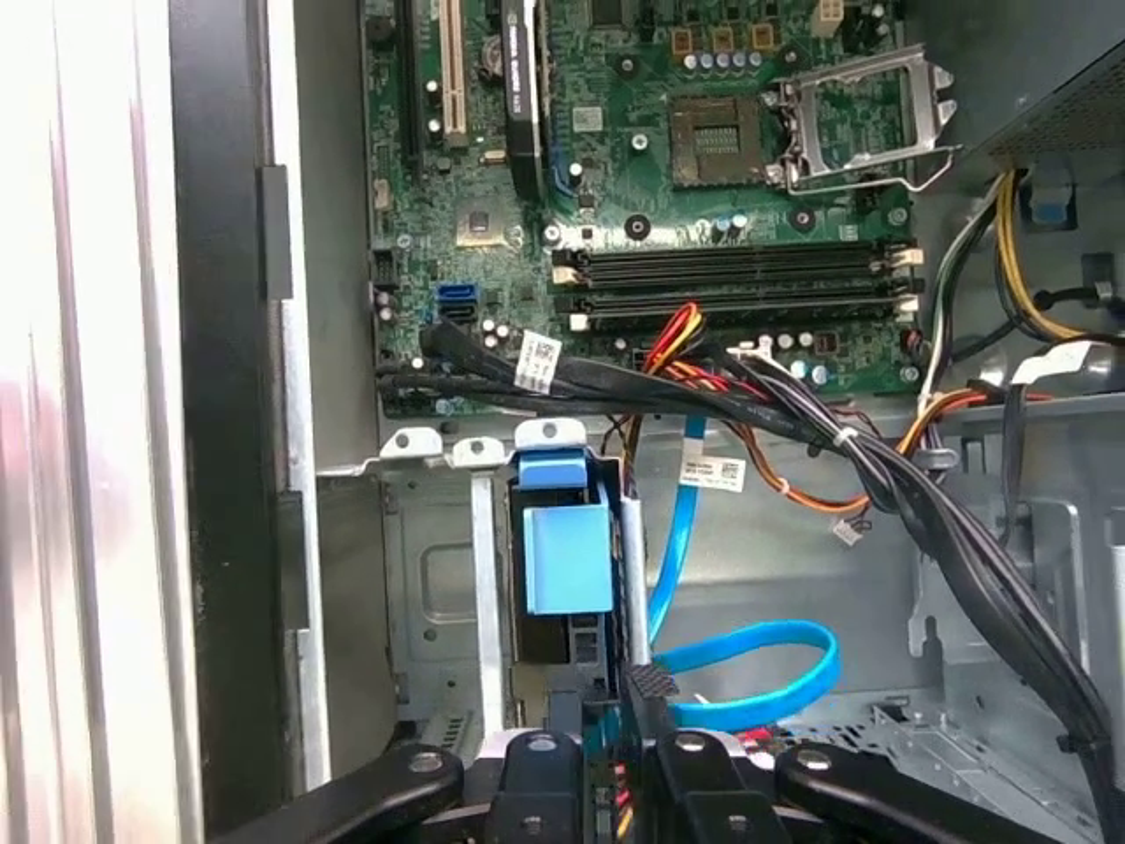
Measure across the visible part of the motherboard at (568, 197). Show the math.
True span ≈ 24.2 cm
Endpoints: (371, 197), (909, 197)
Apparent span = 909 − 371 = 538 px
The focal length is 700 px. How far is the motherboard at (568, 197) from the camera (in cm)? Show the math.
Distance = focal length × true span ÷ apparent span = 700 × 24.2 ÷ 538 = 31.5 cm
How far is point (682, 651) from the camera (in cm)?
18.9
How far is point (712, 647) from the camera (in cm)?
19.2
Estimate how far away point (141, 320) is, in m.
0.332
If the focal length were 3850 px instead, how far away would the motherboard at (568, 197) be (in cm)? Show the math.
Distance = focal length × true span ÷ apparent span = 3850 × 24.2 ÷ 538 = 173.2 cm
